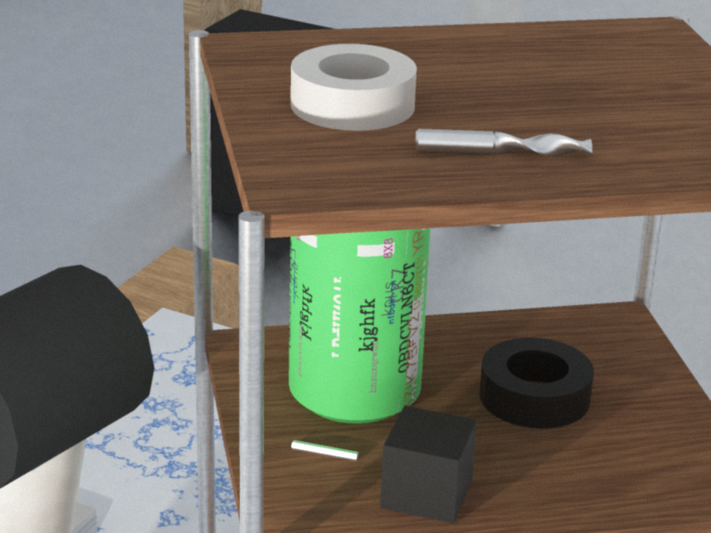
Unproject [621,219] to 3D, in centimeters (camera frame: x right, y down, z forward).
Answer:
(54.4, -9.6, 331.5)

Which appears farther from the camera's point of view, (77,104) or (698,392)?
(77,104)

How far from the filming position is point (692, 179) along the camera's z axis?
2.215ft

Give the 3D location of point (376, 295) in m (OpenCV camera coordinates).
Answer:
(0.010, 0.014, 0.774)

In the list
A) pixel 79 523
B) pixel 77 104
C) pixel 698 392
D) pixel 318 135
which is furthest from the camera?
pixel 77 104

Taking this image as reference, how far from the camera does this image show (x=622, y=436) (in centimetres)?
81.2

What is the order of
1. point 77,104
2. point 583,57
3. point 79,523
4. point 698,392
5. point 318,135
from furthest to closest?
point 77,104
point 79,523
point 698,392
point 583,57
point 318,135

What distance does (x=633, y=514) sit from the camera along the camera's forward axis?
755 millimetres

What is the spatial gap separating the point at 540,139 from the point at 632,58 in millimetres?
131

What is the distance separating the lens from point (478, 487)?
2.528 feet

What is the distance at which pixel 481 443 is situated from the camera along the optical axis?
803mm

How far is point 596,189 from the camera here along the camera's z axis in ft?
2.18

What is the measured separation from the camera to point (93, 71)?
12.912ft

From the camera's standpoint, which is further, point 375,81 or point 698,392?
point 698,392

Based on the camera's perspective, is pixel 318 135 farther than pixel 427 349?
No

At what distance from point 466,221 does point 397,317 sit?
142 mm

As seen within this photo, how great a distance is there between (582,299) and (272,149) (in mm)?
2375

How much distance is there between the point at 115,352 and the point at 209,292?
0.347 ft

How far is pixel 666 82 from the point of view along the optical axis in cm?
77.0

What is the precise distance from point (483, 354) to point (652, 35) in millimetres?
185

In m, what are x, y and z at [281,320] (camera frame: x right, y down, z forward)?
(-0.133, 0.097, 2.916)

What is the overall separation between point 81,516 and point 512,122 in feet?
2.22

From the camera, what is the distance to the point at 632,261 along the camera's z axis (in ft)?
10.35
